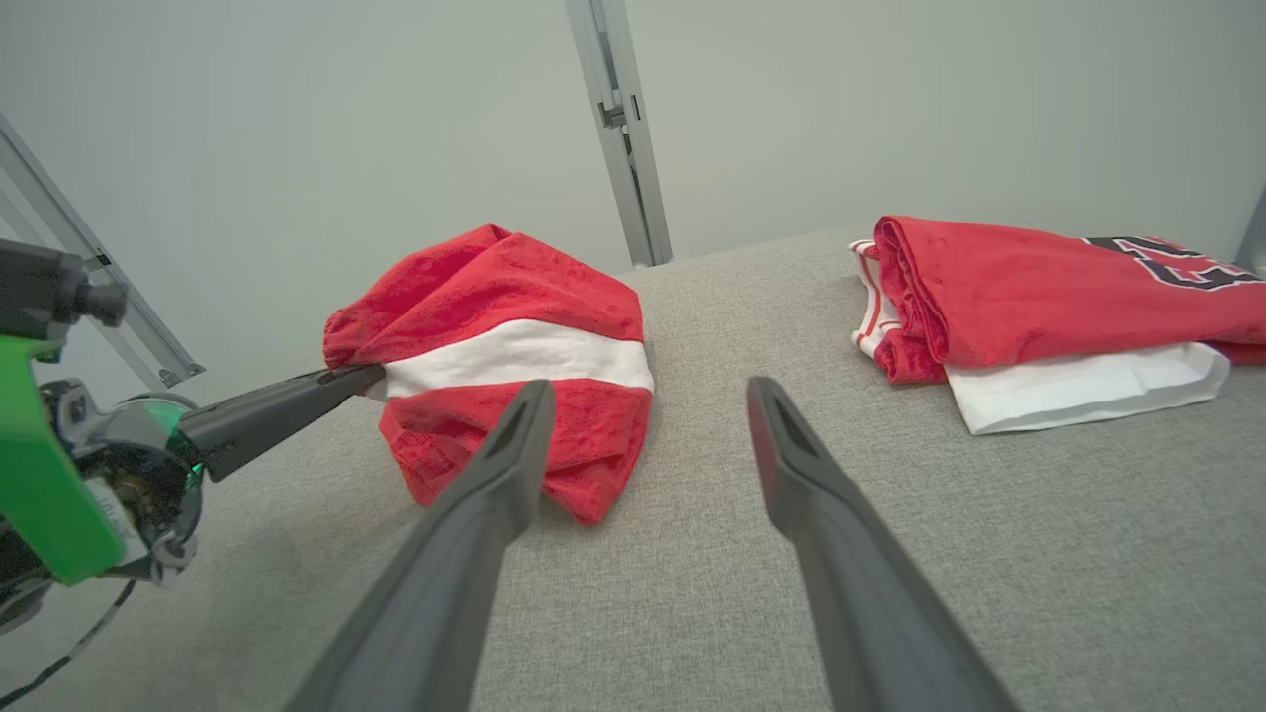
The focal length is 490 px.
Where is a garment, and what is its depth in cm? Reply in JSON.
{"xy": [490, 314], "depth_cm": 24.8}
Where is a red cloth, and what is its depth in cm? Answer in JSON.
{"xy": [1013, 295], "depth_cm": 26.8}
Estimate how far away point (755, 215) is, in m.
0.80
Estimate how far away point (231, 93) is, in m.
0.73
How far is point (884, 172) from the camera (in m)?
0.74
